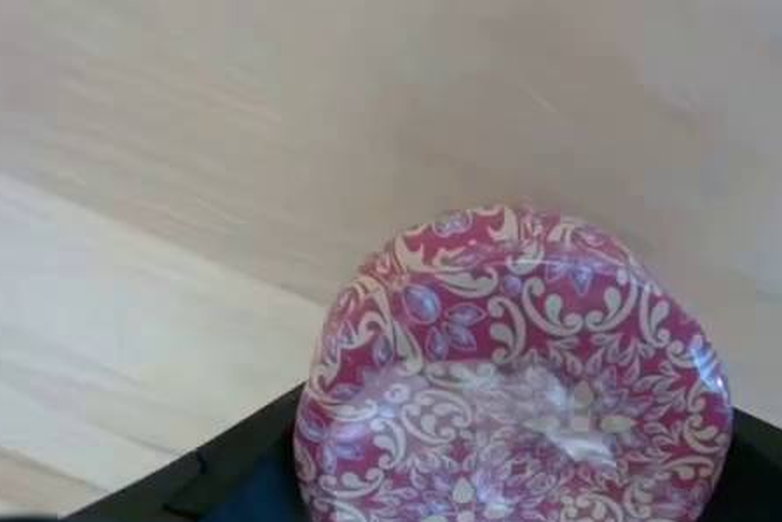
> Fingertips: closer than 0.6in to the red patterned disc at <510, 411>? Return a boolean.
false
